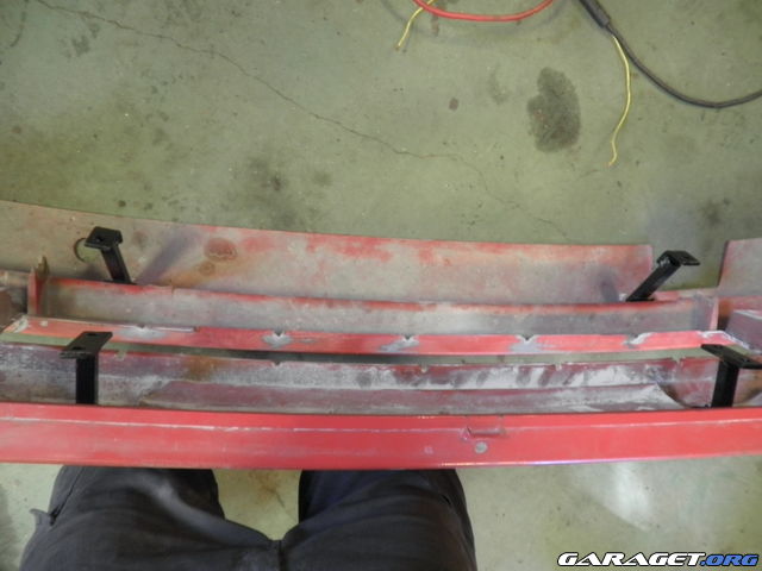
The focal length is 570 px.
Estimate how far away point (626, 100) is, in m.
1.215
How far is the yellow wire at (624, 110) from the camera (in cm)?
122.0
